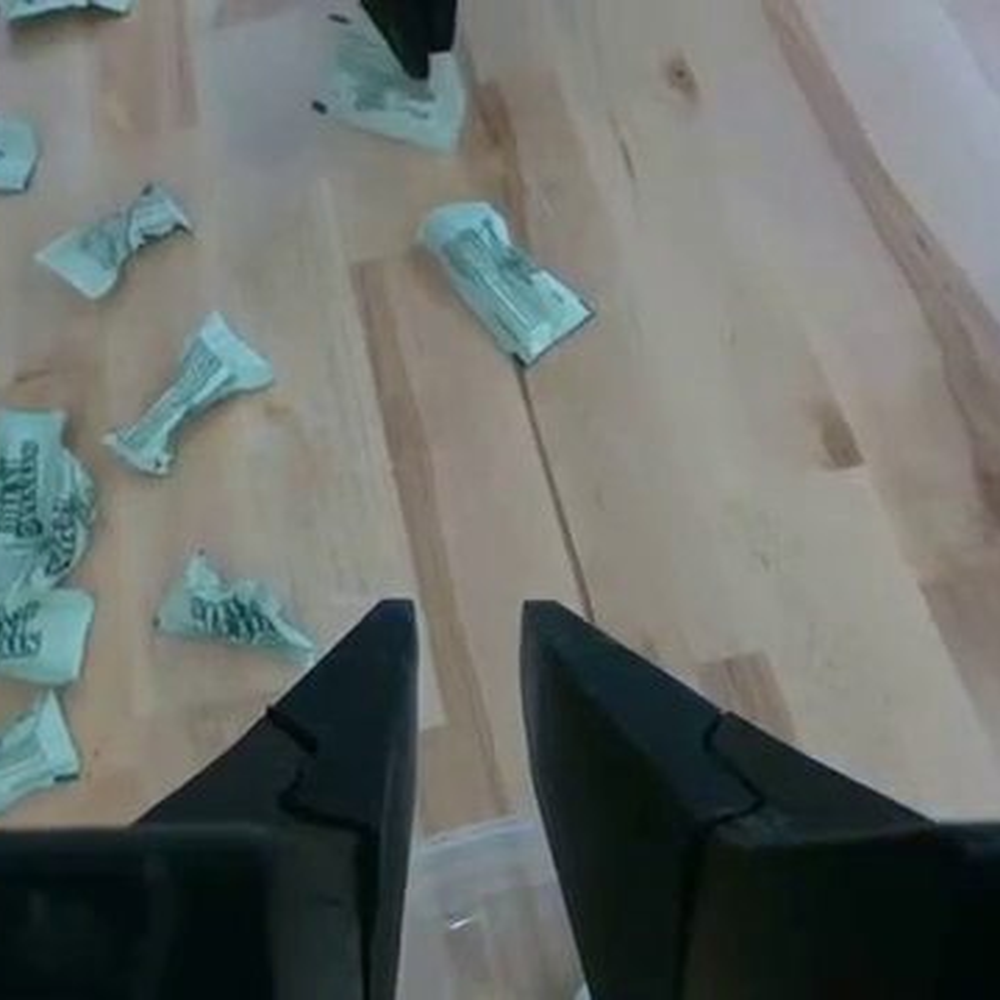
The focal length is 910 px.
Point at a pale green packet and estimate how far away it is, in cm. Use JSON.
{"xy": [520, 301], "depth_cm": 28.5}
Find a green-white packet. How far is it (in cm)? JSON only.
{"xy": [223, 370], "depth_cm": 28.6}
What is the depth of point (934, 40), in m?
0.304
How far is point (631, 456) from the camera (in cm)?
26.4
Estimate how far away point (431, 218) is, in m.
0.301
